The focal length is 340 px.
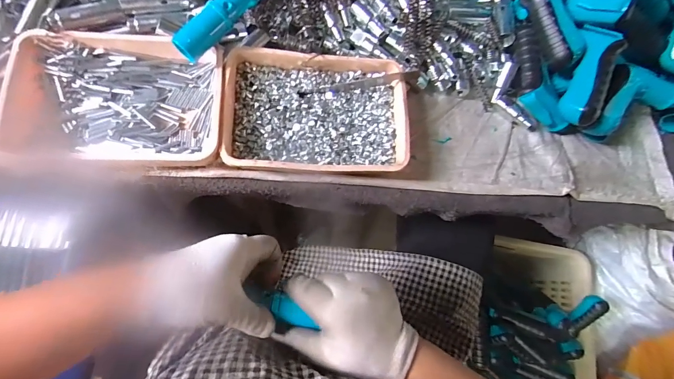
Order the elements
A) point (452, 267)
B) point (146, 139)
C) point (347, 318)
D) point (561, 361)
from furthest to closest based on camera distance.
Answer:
1. point (561, 361)
2. point (452, 267)
3. point (146, 139)
4. point (347, 318)

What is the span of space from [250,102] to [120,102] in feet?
0.446

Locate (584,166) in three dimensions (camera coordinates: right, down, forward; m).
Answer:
(0.331, -0.030, 0.448)

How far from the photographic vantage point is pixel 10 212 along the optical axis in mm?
500

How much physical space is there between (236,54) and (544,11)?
368 mm

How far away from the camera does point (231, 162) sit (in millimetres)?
333

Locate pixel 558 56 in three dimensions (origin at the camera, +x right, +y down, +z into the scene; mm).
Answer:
(263, -158, 398)

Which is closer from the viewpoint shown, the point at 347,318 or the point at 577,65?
the point at 347,318

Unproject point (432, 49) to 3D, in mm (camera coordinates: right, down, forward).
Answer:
(118, -173, 414)

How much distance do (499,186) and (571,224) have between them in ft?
0.385

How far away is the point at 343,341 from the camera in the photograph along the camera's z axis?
0.279m

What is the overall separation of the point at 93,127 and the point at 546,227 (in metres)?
0.565

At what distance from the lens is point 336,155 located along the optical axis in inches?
14.95

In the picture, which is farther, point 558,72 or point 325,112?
point 558,72

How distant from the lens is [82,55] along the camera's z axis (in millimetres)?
352

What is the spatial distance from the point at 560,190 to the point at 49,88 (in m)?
0.593

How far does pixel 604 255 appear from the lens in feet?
2.494

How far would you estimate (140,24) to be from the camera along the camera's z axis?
373 mm

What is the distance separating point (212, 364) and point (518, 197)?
378mm

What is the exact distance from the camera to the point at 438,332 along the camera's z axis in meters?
0.491

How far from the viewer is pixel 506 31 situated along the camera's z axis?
440 mm

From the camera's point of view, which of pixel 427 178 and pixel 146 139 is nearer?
pixel 146 139

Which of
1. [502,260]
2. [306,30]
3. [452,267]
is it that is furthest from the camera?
[502,260]
